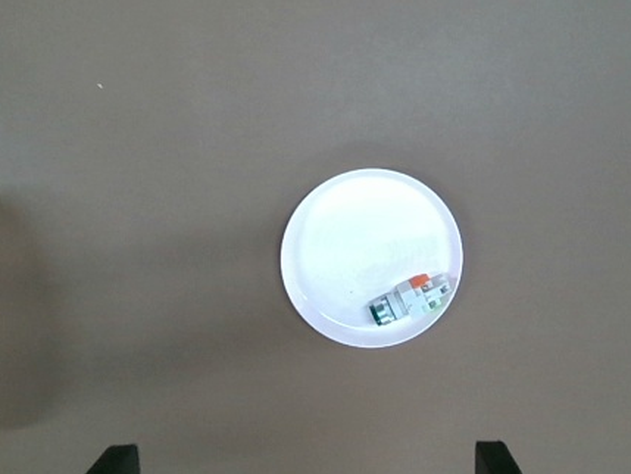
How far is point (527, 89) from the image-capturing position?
0.56 meters

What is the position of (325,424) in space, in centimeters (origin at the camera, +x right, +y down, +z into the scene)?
(1.2, 20.5, 61.9)

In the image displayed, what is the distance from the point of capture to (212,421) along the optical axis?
621mm

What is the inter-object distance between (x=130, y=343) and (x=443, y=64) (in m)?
0.43

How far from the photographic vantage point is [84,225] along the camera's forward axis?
0.59 meters

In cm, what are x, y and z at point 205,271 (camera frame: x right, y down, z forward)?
(-11.4, 3.6, 59.8)

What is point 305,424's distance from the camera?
0.62 m

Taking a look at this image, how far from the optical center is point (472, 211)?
580 millimetres

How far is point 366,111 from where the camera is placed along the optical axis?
569 mm

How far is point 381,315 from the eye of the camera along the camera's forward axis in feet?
1.89

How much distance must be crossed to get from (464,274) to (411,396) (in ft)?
0.48

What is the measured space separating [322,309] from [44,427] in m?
0.33

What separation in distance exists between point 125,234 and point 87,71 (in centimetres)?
16.5

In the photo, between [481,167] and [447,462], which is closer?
[481,167]

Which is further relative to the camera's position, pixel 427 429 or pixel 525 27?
pixel 427 429

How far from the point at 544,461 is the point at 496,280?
0.22m

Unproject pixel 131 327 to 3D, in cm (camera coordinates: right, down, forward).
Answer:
(-19.3, 9.6, 60.8)

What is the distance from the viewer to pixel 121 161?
0.58 m

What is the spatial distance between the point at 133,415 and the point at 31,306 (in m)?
0.16

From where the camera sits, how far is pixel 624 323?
593mm

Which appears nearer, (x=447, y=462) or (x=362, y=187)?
(x=362, y=187)
